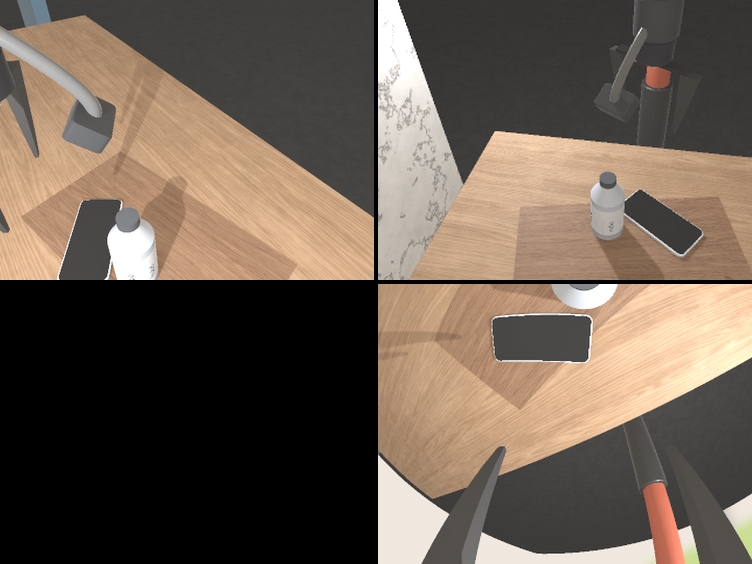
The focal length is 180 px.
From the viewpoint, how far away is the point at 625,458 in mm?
1448

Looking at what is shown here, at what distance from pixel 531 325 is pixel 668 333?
217mm

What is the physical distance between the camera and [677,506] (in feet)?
6.891

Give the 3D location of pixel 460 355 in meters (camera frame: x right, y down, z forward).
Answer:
(-0.201, -0.124, 0.283)

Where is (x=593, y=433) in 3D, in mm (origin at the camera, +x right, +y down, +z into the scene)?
(59, 20, 371)

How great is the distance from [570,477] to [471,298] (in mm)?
1627

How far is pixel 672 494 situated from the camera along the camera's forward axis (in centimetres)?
184.5

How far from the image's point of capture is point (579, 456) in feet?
4.811

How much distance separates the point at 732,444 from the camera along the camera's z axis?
128.2 cm

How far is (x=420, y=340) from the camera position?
0.265 m

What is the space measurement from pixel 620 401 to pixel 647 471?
277 millimetres

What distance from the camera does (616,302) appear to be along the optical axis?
21.0 centimetres

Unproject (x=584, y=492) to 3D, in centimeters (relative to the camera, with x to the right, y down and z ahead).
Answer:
(20.0, 74.7, 184.1)

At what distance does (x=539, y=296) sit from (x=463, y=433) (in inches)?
14.37

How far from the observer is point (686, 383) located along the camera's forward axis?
277 mm

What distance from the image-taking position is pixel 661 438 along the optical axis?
128.1 cm

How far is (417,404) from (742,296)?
0.777 m

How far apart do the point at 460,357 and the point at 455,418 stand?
0.165m
